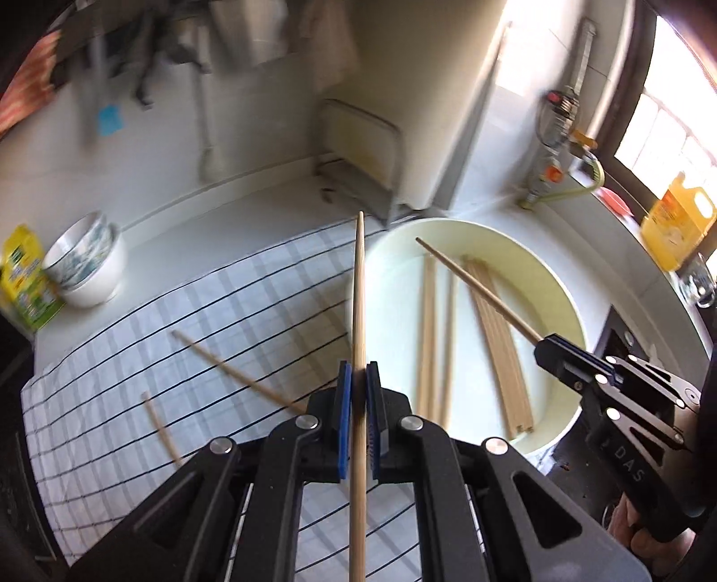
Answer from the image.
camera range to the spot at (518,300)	34.1 centimeters
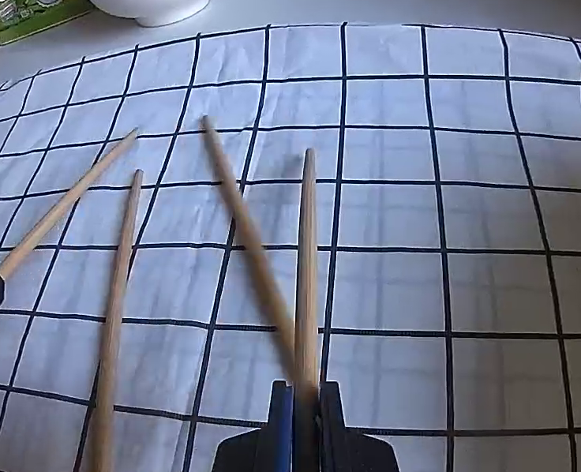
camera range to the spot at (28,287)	22.3 centimeters
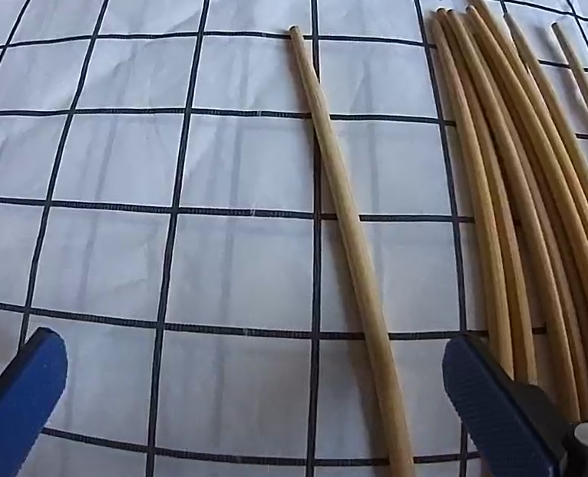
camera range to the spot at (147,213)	15.3 centimeters
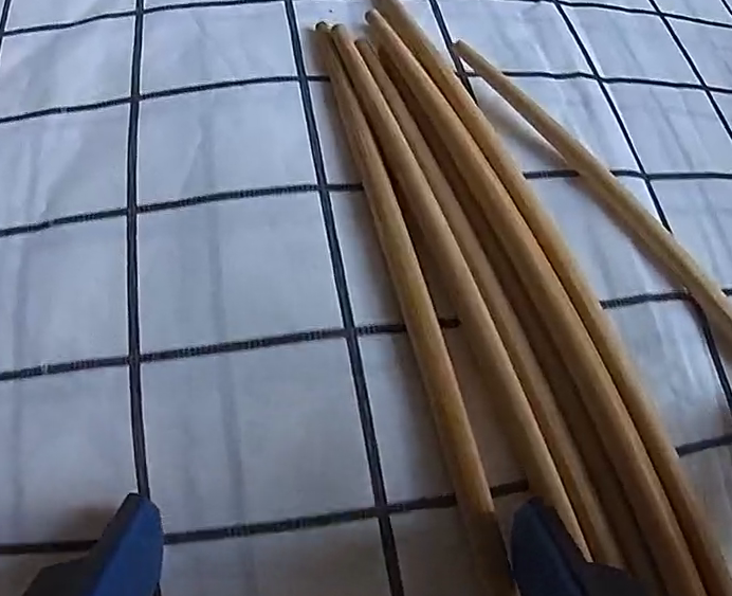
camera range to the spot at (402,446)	13.2 centimeters
